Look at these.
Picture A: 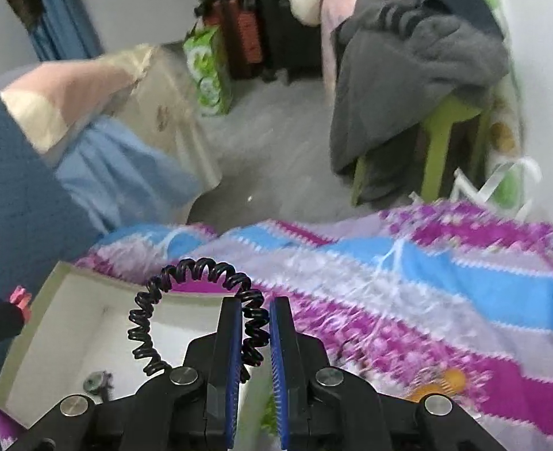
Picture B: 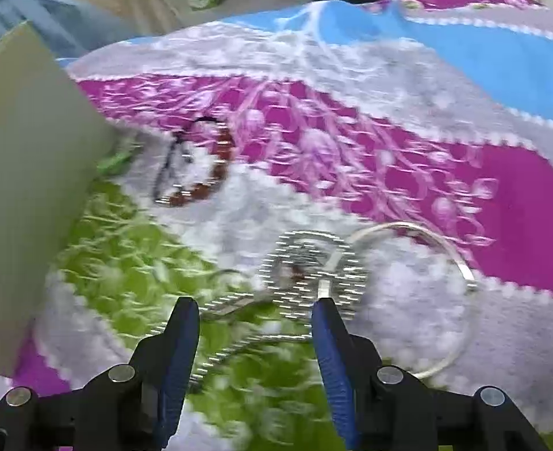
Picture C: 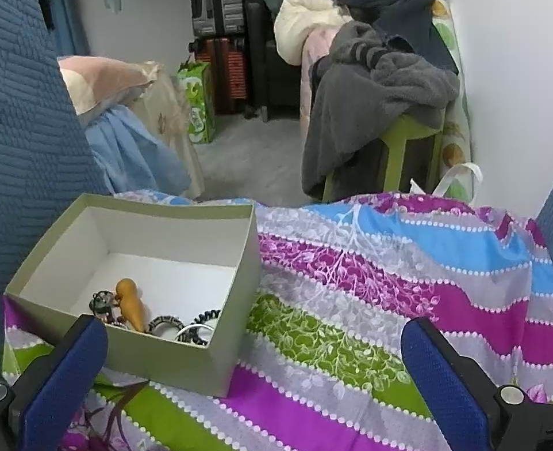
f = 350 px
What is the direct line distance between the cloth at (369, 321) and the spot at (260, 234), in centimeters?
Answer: 19.3
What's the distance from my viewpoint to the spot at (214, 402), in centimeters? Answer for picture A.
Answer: 7.4
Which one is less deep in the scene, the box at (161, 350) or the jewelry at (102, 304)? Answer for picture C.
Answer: box
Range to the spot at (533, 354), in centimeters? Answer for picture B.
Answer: 10.5
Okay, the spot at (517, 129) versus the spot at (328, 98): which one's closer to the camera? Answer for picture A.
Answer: spot at (517, 129)
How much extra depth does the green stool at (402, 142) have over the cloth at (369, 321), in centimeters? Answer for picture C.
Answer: 39.3
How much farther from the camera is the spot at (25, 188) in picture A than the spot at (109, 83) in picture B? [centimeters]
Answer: 6.9
